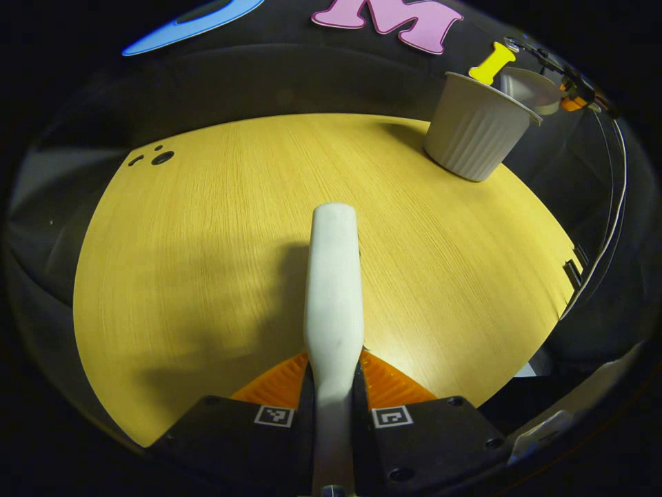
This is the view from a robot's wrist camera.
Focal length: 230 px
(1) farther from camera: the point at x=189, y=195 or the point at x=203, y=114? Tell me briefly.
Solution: The point at x=203, y=114, I'd say.
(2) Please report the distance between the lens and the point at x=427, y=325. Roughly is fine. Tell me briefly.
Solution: Approximately 0.22 m.
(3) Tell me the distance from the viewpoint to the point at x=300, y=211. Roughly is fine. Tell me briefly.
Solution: Depth: 0.28 m.
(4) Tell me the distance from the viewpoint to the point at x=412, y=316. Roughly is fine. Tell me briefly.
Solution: I'd estimate 0.22 m.
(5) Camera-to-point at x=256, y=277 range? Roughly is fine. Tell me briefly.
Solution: 0.22 m.
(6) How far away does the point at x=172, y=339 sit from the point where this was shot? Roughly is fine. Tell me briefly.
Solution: About 0.17 m from the camera.
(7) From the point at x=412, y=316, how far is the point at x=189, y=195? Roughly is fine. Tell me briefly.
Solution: Best guess: 0.35 m.
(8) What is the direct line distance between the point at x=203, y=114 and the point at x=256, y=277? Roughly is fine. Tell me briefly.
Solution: About 0.44 m apart.
